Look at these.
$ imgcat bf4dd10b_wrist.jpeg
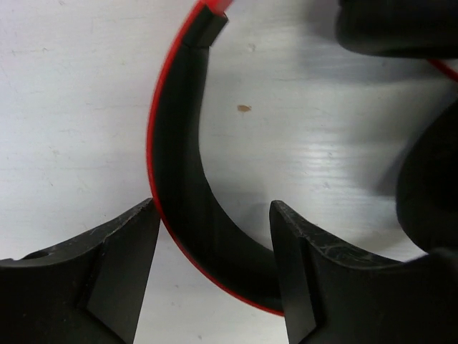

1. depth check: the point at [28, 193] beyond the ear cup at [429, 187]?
yes
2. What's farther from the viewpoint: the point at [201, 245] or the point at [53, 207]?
the point at [53, 207]
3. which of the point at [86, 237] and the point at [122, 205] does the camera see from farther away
the point at [122, 205]
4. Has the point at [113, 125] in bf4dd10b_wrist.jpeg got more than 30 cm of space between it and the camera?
no
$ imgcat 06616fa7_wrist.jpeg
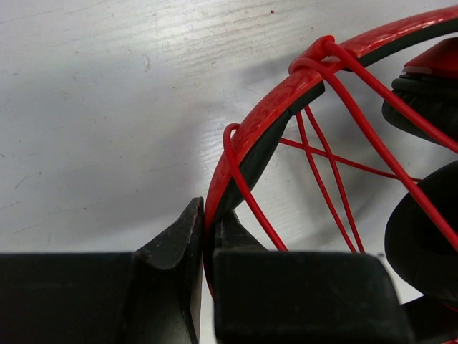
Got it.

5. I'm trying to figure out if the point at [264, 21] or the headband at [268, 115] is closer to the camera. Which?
the headband at [268, 115]
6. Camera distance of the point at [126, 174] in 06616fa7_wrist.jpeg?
16.4 cm
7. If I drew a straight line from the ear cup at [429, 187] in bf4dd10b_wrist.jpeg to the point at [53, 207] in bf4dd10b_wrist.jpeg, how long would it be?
21.3 cm
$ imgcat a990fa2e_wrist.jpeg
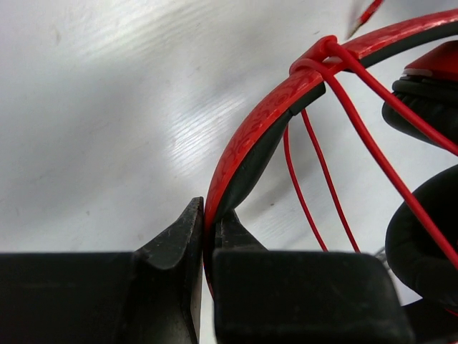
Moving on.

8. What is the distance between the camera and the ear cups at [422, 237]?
15.0 cm
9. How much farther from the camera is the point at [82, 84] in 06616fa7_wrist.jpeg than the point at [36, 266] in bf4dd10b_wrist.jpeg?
8.7 cm
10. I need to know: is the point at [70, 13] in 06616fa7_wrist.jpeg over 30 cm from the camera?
no
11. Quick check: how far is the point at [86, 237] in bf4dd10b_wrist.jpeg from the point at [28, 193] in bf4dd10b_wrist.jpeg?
11.5 cm
